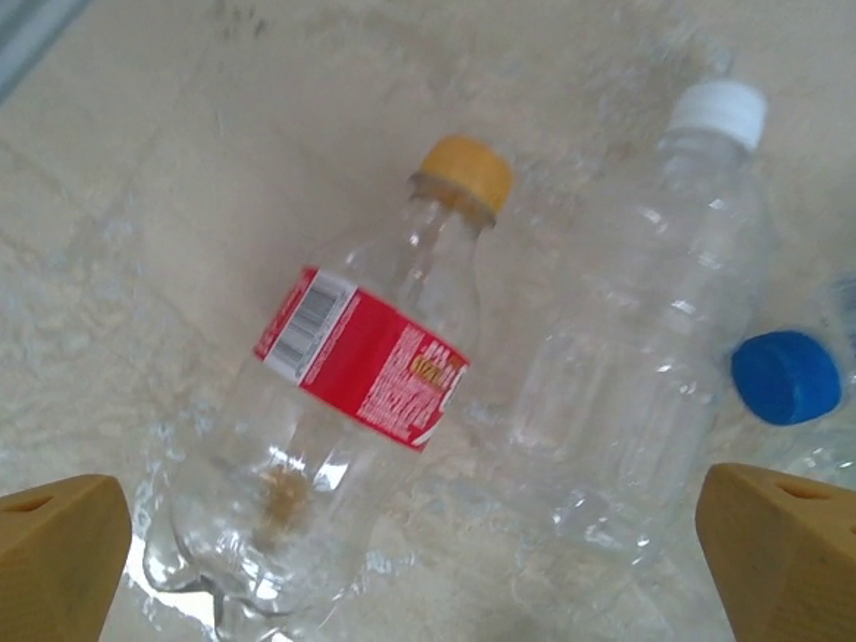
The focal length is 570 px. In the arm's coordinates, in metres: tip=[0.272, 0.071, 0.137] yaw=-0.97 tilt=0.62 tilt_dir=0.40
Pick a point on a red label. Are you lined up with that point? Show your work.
Red label: at (338, 341)
Where the gripper would land, going straight down: (373, 446)
Error right in the picture ≈ -0.010 m
Error up in the picture ≈ 0.028 m
Picture right, in the arm's axes = (cos(yaw), sin(yaw)) = (cos(-0.97), sin(-0.97)) = (0.565, -0.825)
Picture up, in the arm's axes = (-sin(yaw), cos(yaw)) = (0.825, 0.565)
Move = error right · picture right + error up · picture up = -0.010 · (0.565, -0.825) + 0.028 · (0.825, 0.565) = (0.017, 0.024) m
New position = tip + move = (0.272, 0.071) + (0.017, 0.024) = (0.289, 0.095) m
Length of the move = √(0.017² + 0.024²) = 0.029 m
Lined up (within 0.02 m)? 0.029 ≥ 0.02, so no
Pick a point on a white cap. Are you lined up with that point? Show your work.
White cap: at (726, 106)
Where the gripper would land, going straight down: (373, 446)
Error right in the picture ≈ 0.123 m
Error up in the picture ≈ 0.112 m
Picture right, in the arm's axes = (cos(yaw), sin(yaw)) = (cos(-0.97), sin(-0.97)) = (0.565, -0.825)
Picture up, in the arm's axes = (-sin(yaw), cos(yaw)) = (0.825, 0.565)
Move = error right · picture right + error up · picture up = 0.123 · (0.565, -0.825) + 0.112 · (0.825, 0.565) = (0.162, -0.038) m
New position = tip + move = (0.272, 0.071) + (0.162, -0.038) = (0.434, 0.033) m
Length of the move = √(0.162² + (-0.038)²) = 0.166 m
Lined up (within 0.02 m)? 0.166 ≥ 0.02, so no
